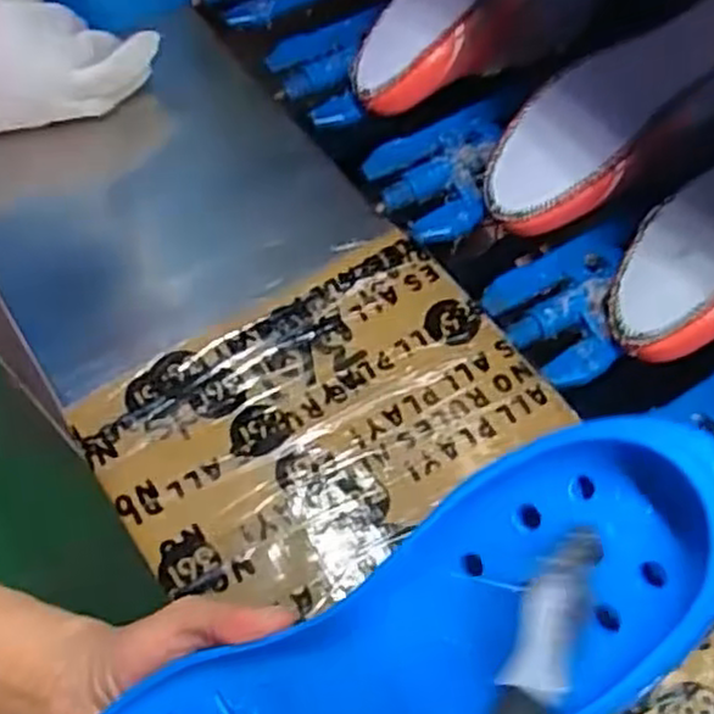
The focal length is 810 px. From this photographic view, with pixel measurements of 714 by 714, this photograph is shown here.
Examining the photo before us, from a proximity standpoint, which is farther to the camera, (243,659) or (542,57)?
(542,57)

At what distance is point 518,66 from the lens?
2.141ft

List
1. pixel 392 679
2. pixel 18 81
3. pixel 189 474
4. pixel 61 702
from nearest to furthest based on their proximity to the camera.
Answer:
pixel 392 679
pixel 61 702
pixel 189 474
pixel 18 81

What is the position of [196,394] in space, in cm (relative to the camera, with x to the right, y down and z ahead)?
(-9.3, 2.4, 47.8)

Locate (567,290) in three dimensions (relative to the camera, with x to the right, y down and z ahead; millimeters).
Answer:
(141, -41, 543)

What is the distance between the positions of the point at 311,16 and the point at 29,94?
10.61 inches

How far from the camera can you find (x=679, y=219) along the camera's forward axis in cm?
52.4

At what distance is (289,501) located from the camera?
44.1 cm

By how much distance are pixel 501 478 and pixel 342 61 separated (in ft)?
1.641

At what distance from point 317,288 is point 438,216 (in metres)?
0.125

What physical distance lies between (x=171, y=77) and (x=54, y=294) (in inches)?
10.32

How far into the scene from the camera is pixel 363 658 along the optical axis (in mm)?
265

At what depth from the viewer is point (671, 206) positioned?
20.94 inches

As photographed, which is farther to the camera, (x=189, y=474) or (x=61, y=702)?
(x=189, y=474)

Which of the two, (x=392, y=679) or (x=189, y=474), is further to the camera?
(x=189, y=474)

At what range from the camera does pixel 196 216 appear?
2.410ft

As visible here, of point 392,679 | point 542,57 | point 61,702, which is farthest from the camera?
point 542,57

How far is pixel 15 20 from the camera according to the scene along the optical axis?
0.556 meters

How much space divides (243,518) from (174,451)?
5.9 centimetres

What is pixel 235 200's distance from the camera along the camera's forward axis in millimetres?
720

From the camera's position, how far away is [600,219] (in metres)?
0.567

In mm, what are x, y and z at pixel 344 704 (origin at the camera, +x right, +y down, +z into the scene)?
(-4, 120, 266)

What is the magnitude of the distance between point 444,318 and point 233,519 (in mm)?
176
